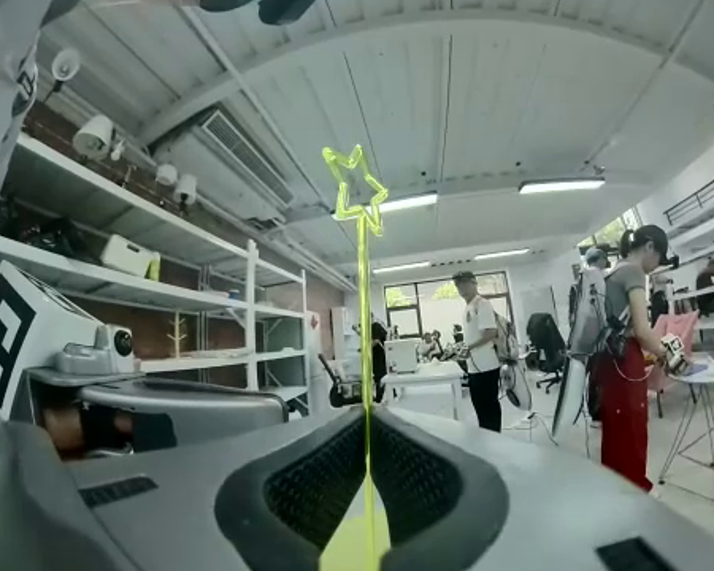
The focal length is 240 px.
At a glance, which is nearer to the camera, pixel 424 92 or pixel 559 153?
pixel 424 92

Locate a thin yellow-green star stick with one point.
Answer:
(364, 273)

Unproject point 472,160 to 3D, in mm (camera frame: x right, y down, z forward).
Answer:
(1323, -1454, 2461)

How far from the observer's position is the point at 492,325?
1.754 meters

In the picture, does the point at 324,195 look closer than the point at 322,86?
No

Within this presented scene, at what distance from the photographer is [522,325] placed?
4815 millimetres

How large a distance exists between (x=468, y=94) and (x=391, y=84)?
674 mm

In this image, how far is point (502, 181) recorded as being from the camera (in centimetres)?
265.1

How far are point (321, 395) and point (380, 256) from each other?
286.7 centimetres

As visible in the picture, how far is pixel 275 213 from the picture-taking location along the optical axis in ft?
9.020

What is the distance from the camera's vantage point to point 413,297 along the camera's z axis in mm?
4908

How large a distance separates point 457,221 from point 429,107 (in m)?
2.290

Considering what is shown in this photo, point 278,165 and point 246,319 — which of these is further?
point 278,165

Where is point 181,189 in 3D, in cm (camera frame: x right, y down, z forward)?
(-123.0, -67.4, 143.0)

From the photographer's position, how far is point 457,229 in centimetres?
402.7

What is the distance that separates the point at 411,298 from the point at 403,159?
3.027 metres

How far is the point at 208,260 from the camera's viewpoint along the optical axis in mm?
2067

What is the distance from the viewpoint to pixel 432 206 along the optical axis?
131.62 inches
